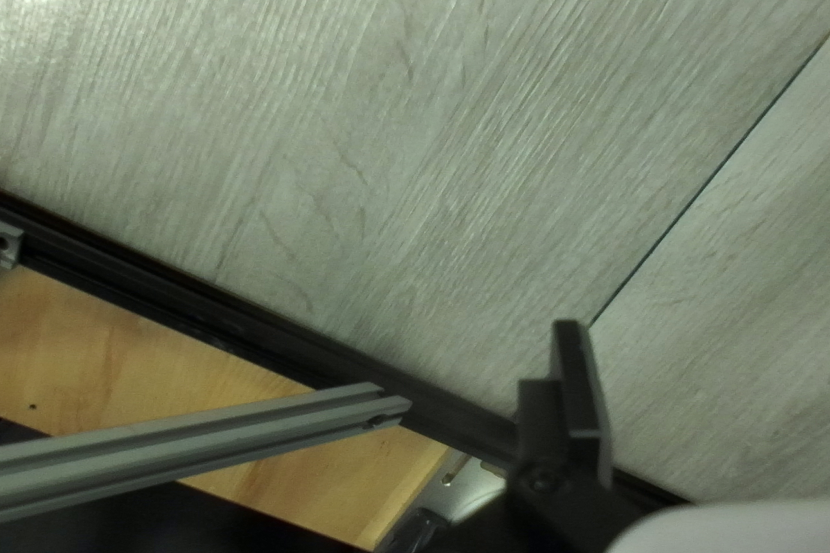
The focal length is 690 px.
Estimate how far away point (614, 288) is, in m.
0.35
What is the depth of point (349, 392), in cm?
35.0
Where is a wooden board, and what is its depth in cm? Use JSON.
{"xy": [121, 345], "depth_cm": 37.5}
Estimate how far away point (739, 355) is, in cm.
37.6
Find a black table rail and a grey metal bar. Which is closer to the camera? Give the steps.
Black table rail: pixel (223, 335), depth ≈ 34.7 cm
Grey metal bar: pixel (146, 447), depth ≈ 26.9 cm
Compare the depths: 26.9 < 34.7
Answer: grey metal bar
